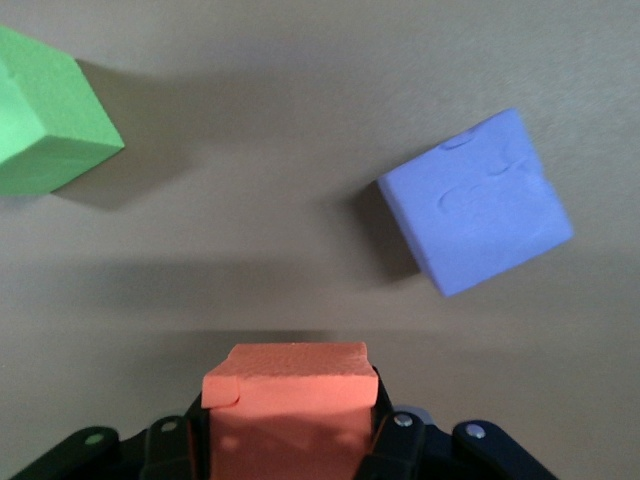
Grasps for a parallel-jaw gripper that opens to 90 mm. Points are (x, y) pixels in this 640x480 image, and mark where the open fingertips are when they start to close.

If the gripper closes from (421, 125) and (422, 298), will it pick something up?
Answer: Yes

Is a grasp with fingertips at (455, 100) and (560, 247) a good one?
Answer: Yes

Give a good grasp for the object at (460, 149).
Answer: [[364, 228], [545, 166]]

